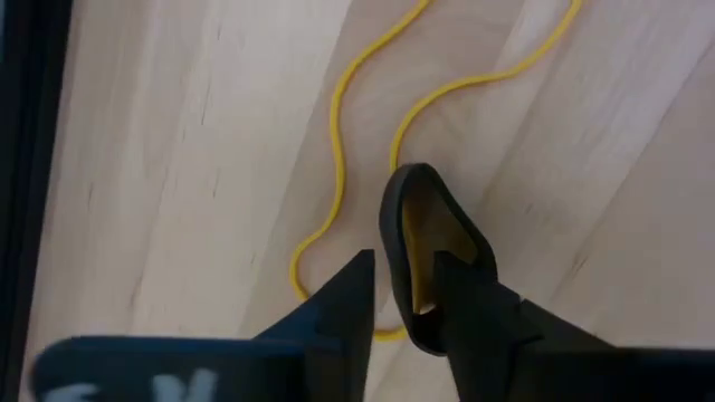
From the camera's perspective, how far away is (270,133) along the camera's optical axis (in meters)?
0.121

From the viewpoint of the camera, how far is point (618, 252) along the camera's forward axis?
10.4 cm

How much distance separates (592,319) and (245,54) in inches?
5.43

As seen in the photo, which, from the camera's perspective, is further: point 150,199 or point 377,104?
point 150,199

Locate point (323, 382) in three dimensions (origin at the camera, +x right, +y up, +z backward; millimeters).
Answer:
(-4, -21, -43)

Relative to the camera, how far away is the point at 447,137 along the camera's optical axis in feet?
0.357

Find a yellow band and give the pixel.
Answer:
(335, 145)

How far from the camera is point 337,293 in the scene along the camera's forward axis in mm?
76

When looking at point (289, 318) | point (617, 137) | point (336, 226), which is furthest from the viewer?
point (336, 226)

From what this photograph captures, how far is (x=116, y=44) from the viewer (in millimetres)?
128

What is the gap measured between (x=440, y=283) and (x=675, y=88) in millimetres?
79

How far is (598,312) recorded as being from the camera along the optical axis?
10.9cm

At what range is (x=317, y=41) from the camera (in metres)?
0.112

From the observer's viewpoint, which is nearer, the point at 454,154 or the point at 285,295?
the point at 454,154

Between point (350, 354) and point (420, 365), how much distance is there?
0.076 metres

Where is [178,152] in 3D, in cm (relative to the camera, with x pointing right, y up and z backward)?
(-6.6, 1.9, -13.1)

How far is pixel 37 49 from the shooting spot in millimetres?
127

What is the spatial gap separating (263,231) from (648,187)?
119 millimetres
